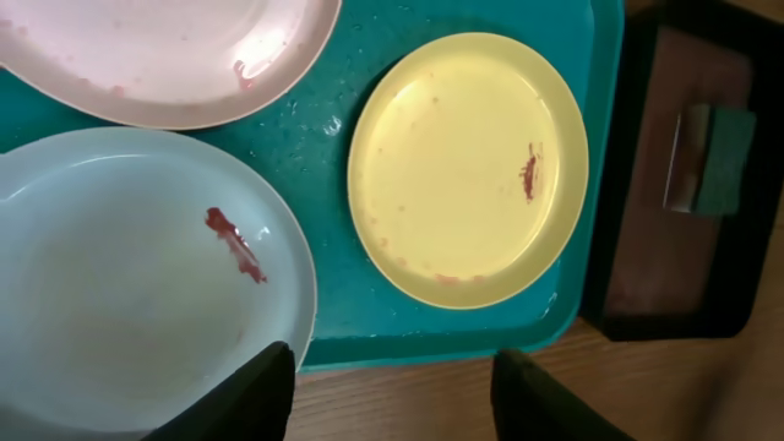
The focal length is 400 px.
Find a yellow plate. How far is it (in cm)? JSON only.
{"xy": [469, 158], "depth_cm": 28.7}
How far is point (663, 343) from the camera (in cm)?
39.9
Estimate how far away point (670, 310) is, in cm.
39.2
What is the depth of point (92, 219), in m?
0.211
